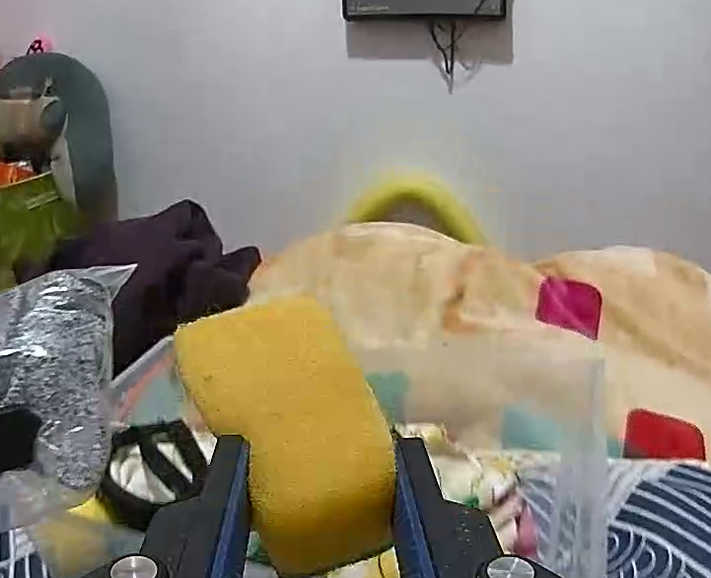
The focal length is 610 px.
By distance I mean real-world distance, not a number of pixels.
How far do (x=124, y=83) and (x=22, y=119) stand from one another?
1.079 feet

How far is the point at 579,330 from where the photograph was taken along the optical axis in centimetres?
69.7

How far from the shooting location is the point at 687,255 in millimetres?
1431

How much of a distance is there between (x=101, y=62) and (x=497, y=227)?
4.129 ft

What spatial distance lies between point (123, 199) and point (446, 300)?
1.37 meters

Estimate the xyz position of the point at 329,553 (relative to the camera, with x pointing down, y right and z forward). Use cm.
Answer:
(4.9, -0.4, 10.6)

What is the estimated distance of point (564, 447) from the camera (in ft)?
1.01

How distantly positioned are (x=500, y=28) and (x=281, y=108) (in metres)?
0.61

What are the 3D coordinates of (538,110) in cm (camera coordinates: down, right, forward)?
(-43.8, 45.4, 141.3)

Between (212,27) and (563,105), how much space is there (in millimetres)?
949

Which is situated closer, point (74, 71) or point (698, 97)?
point (698, 97)

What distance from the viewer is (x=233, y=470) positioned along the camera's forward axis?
10.0cm

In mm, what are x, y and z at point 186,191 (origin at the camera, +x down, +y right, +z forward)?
(-290, -495, 1743)

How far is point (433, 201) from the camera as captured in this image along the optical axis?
154.6 centimetres

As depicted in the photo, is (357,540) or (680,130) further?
(680,130)

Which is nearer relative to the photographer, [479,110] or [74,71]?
[479,110]

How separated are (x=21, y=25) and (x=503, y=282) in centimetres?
180.0

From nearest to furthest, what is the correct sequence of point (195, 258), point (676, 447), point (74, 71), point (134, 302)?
1. point (676, 447)
2. point (134, 302)
3. point (195, 258)
4. point (74, 71)

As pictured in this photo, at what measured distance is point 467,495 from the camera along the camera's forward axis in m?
0.21

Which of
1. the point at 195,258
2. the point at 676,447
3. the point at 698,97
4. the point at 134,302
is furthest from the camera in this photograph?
the point at 698,97

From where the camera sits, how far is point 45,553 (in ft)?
0.80

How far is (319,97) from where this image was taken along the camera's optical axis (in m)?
1.54

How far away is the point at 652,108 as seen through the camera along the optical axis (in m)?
1.33
